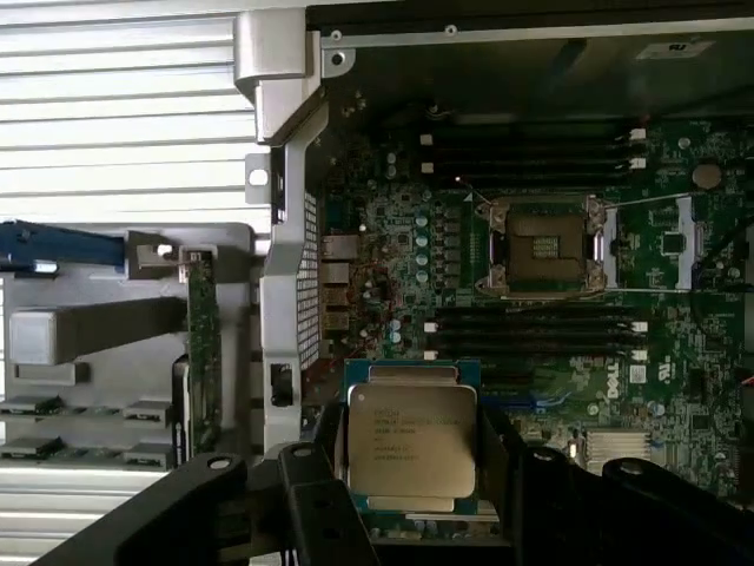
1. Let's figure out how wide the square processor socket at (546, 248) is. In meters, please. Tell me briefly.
About 0.080 meters, judging by the image.
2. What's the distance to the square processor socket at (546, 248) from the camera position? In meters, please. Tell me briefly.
Roughly 0.344 meters from the viewpoint.
